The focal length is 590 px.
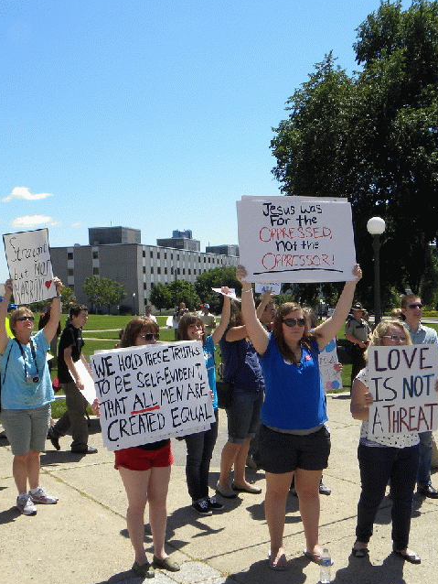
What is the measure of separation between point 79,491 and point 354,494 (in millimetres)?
2664

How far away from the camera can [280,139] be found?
27.7 m

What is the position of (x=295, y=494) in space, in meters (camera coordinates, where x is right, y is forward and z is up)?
(0.74, 5.68, -1.96)

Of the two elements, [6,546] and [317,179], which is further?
[317,179]

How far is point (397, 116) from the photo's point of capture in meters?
22.7

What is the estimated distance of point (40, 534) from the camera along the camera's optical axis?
4.70 metres

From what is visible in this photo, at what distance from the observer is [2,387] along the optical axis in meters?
5.25

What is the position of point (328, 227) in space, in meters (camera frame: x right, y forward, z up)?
(0.88, 4.73, 0.52)

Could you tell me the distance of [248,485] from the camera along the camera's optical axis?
576 centimetres

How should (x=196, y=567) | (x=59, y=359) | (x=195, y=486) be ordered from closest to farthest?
1. (x=196, y=567)
2. (x=195, y=486)
3. (x=59, y=359)

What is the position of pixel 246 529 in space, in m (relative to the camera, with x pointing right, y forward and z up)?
(0.22, 4.80, -1.94)

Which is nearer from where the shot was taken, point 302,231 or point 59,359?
point 302,231

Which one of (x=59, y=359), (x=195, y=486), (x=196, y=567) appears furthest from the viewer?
(x=59, y=359)

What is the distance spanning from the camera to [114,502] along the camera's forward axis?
5.43m

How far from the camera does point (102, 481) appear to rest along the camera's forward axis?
19.8ft

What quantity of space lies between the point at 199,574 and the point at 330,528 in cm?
133

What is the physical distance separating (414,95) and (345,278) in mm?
22850

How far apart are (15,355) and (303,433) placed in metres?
2.76

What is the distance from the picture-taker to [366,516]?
13.8 ft

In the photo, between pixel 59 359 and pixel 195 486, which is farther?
pixel 59 359

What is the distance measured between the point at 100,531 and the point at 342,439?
3954 mm

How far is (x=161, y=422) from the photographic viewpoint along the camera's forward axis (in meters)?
4.15

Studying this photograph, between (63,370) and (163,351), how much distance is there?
3.26 meters
